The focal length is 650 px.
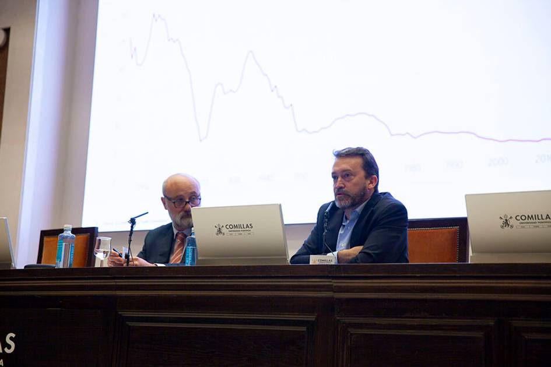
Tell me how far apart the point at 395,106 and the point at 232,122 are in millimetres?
983

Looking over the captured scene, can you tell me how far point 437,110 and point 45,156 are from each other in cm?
266

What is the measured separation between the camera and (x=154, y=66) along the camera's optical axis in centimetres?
416

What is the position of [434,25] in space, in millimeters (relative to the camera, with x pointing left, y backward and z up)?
(-814, -3318, 813)

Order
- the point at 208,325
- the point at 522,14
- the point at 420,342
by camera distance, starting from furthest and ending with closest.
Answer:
the point at 522,14
the point at 208,325
the point at 420,342

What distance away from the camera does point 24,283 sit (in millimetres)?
2289

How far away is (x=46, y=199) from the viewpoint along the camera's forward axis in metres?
4.41

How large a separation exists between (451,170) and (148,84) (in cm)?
202

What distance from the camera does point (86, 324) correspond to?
83.2 inches

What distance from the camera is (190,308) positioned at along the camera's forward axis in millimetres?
1955

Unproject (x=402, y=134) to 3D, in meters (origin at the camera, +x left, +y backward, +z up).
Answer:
(-0.65, -3.33, 0.25)

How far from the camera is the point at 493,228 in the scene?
1.85 m

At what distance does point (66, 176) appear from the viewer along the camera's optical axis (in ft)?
14.8

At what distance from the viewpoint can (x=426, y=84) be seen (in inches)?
130

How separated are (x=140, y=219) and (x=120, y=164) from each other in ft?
1.29

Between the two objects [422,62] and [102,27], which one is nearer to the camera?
[422,62]

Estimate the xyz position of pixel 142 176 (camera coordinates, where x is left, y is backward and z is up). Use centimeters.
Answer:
(84, -407, 4)

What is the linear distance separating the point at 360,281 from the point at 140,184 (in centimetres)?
259

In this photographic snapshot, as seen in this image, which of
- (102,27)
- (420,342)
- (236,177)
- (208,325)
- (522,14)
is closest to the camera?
(420,342)

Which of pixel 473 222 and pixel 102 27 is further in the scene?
pixel 102 27

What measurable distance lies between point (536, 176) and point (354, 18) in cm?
129

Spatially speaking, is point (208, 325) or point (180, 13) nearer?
point (208, 325)

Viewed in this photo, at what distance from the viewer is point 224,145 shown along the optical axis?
12.5ft
